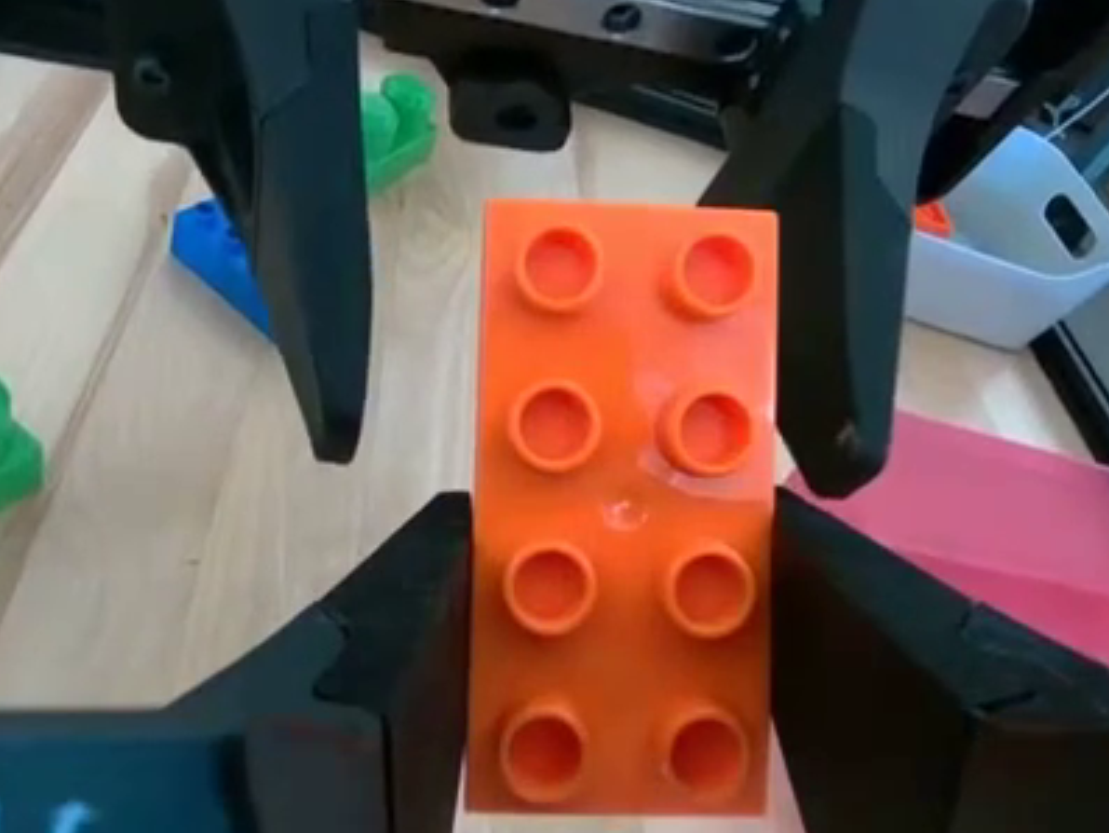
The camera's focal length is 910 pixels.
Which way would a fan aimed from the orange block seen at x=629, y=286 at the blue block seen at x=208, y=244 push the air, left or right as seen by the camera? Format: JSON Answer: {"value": "left"}
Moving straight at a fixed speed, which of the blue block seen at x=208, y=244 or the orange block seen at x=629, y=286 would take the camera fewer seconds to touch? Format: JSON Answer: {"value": "the orange block"}
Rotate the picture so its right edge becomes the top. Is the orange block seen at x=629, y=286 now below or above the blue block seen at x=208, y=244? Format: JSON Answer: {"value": "above"}
